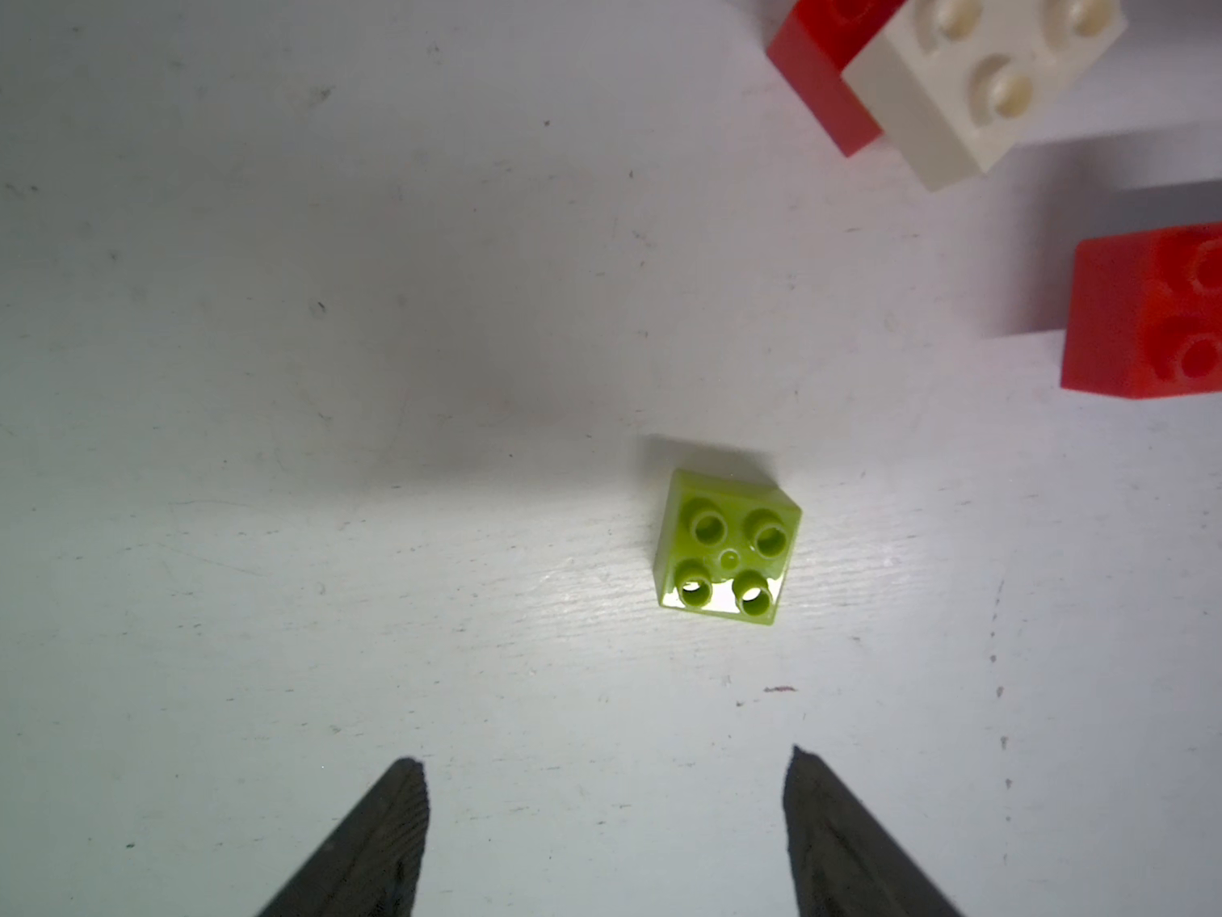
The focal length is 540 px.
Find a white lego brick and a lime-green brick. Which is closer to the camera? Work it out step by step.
White lego brick: at (959, 72), depth ≈ 9.9 cm
Lime-green brick: at (728, 530), depth ≈ 13.7 cm
Compare the depths: 9.9 < 13.7
Closer: white lego brick
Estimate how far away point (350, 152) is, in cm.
13.6
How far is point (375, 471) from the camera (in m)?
0.16
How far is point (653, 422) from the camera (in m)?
0.15
